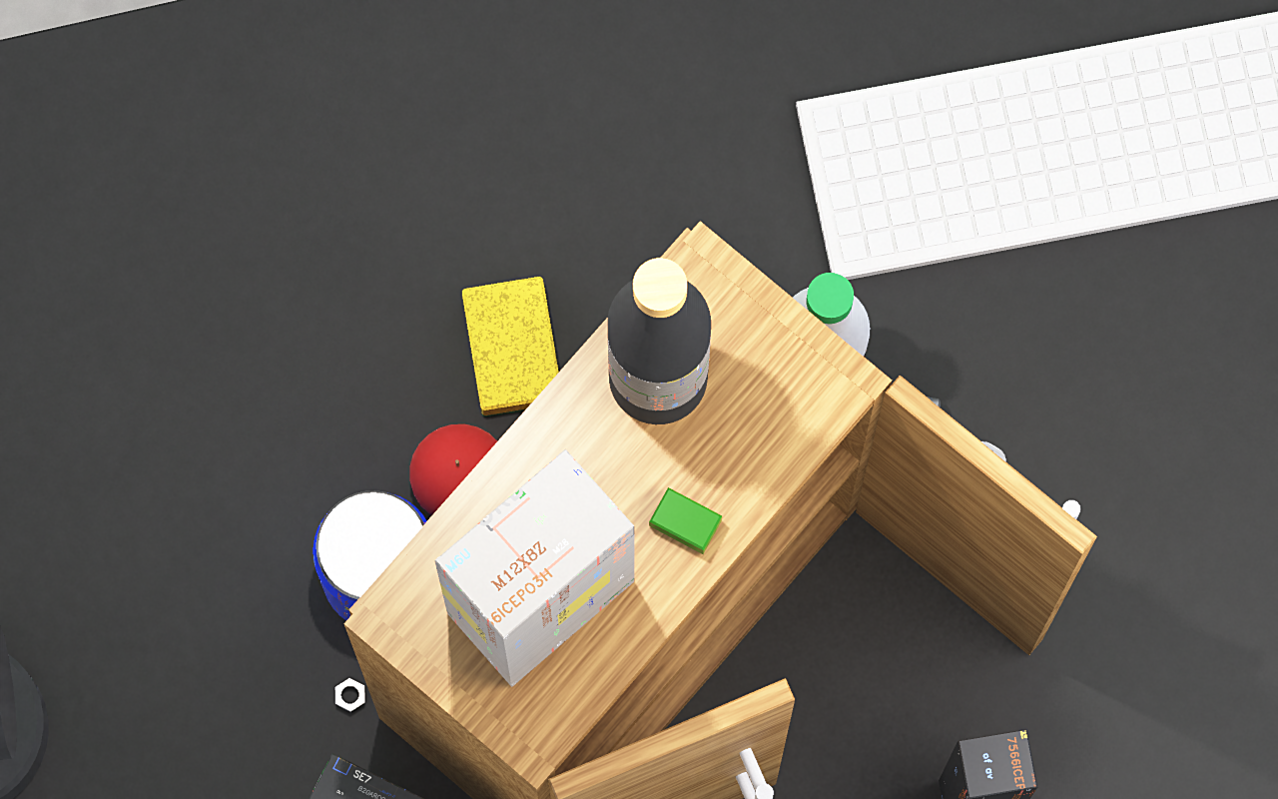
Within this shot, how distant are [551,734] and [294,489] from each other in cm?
48.0

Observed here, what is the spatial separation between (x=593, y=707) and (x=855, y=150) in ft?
1.978

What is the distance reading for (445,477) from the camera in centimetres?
306.3

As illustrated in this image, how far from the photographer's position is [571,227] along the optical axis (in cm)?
316.4

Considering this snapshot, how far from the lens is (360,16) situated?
3197mm

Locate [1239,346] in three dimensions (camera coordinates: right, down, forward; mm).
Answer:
(416, -37, 3146)

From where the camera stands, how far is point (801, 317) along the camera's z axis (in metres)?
2.757

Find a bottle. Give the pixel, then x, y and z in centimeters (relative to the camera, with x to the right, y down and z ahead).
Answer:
(658, 345), at (1.1, -3.1, 258.3)

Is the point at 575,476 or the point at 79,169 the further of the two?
the point at 79,169

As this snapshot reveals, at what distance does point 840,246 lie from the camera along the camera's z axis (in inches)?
123.90

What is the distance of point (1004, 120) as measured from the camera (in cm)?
316.4

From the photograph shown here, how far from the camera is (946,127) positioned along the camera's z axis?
3.162m

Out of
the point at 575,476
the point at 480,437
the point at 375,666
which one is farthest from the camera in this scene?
the point at 480,437

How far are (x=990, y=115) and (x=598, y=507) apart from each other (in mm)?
716

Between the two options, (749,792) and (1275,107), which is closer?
(749,792)

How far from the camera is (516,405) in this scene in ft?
10.217

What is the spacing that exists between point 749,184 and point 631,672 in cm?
56.3

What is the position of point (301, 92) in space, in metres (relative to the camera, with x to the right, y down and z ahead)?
(-0.237, -0.215, 3.185)

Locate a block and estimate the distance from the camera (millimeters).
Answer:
(685, 520), 2714 millimeters
